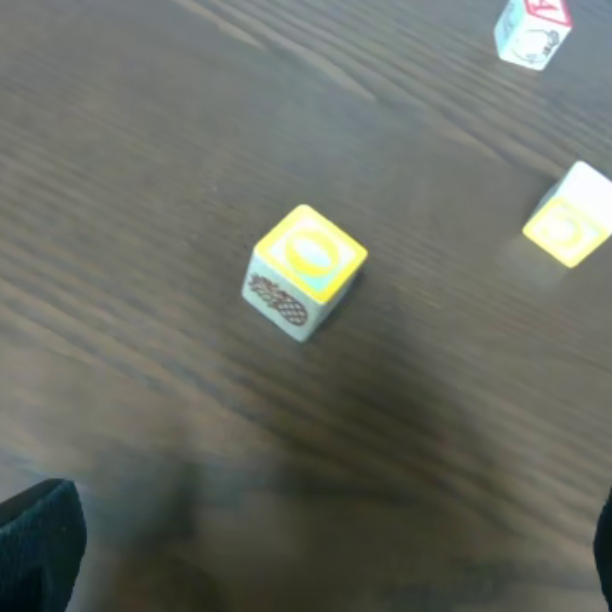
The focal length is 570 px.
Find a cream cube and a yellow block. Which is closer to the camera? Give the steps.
Cream cube: pixel (533, 25), depth ≈ 31.5 cm
Yellow block: pixel (306, 248), depth ≈ 19.0 cm
Compare the depths: 19.0 < 31.5
Answer: yellow block
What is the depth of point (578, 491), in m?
0.212
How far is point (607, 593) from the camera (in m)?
0.093
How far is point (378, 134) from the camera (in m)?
0.273
